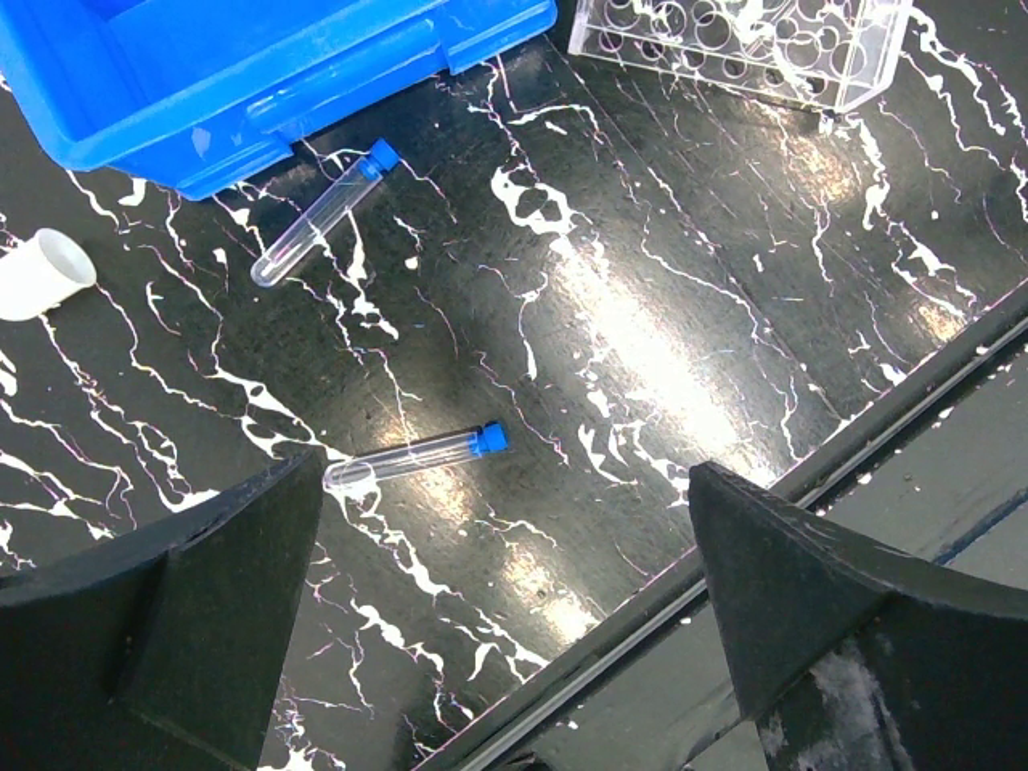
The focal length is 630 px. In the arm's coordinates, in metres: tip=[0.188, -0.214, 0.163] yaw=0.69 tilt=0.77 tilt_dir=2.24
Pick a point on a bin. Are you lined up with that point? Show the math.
Bin: at (241, 81)
Going straight down, the gripper lands at: (505, 401)
Gap right in the image: about -0.088 m
Gap up in the image: about 0.114 m
Image right, in the arm's axes = (cos(yaw), sin(yaw)) = (cos(0.69), sin(0.69)) = (0.771, 0.637)
Image up, in the arm's axes = (-sin(yaw), cos(yaw)) = (-0.637, 0.771)
Move = gap right * image right + gap up * image up = -0.088 * (0.771, 0.637) + 0.114 * (-0.637, 0.771) = (-0.140, 0.032) m
New position = tip + move = (0.188, -0.214) + (-0.140, 0.032) = (0.048, -0.182) m
Length of the move = sqrt((-0.140)^2 + 0.032^2) = 0.144 m
Lined up (within 0.02 m)? 0.144 >= 0.02, so no
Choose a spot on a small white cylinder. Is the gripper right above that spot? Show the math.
Small white cylinder: at (40, 272)
Going straight down, the gripper lands at: (505, 401)
Gap right in the image: about -0.203 m
Gap up in the image: about 0.057 m
Image right, in the arm's axes = (cos(yaw), sin(yaw)) = (cos(0.69), sin(0.69)) = (0.771, 0.637)
Image up, in the arm's axes = (-sin(yaw), cos(yaw)) = (-0.637, 0.771)
Move = gap right * image right + gap up * image up = -0.203 * (0.771, 0.637) + 0.057 * (-0.637, 0.771) = (-0.193, -0.085) m
New position = tip + move = (0.188, -0.214) + (-0.193, -0.085) = (-0.005, -0.299) m
Length of the move = sqrt((-0.193)^2 + (-0.085)^2) = 0.211 m
Lined up (within 0.02 m)? 0.211 >= 0.02, so no
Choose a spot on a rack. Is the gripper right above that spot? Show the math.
Rack: at (739, 40)
Going straight down, the gripper lands at: (505, 401)
Gap right in the image: about 0.105 m
Gap up in the image: about 0.167 m
Image right, in the arm's axes = (cos(yaw), sin(yaw)) = (cos(0.69), sin(0.69)) = (0.771, 0.637)
Image up, in the arm's axes = (-sin(yaw), cos(yaw)) = (-0.637, 0.771)
Move = gap right * image right + gap up * image up = 0.105 * (0.771, 0.637) + 0.167 * (-0.637, 0.771) = (-0.025, 0.196) m
New position = tip + move = (0.188, -0.214) + (-0.025, 0.196) = (0.163, -0.018) m
Length of the move = sqrt((-0.025)^2 + 0.196^2) = 0.198 m
Lined up (within 0.02 m)? 0.198 >= 0.02, so no
